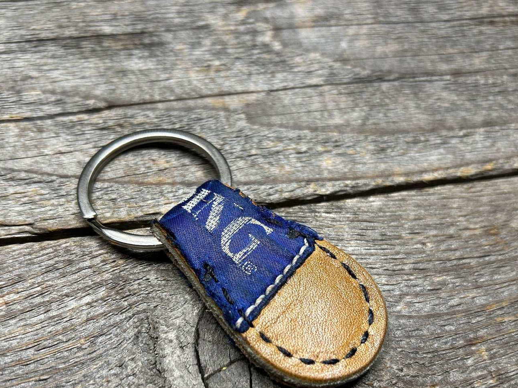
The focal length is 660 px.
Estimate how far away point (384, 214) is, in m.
0.167
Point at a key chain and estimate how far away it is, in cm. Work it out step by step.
Pixel: (260, 273)
Edge pixels: (103, 148), (369, 363)
Size in pixels = √((369 - 103)² + (363 - 148)²) = 342 px
Actual size ≈ 7.2 cm
Depth = focal length × actual size / size in pixels = 660 × 7.2 / 342 = 13.9 cm
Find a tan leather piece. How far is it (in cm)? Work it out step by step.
Pixel: (307, 321)
Edge pixels: (154, 235), (382, 340)
Size in pixels = √((382 - 154)² + (340 - 235)²) = 251 px
Actual size ≈ 5.1 cm
Depth = focal length × actual size / size in pixels = 660 × 5.1 / 251 = 13.4 cm
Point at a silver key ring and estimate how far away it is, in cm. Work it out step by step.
Pixel: (133, 143)
Edge pixels: (84, 218), (200, 137)
Size in pixels = √((200 - 84)² + (218 - 137)²) = 141 px
Actual size ≈ 3.4 cm
Depth = focal length × actual size / size in pixels = 660 × 3.4 / 141 = 15.9 cm
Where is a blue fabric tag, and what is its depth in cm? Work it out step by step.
Pixel: (236, 248)
Edge pixels: (182, 202), (280, 285)
Size in pixels = √((280 - 182)² + (285 - 202)²) = 128 px
Actual size ≈ 2.8 cm
Depth = focal length × actual size / size in pixels = 660 × 2.8 / 128 = 14.4 cm
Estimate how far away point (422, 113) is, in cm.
18.8
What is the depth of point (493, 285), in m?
0.156
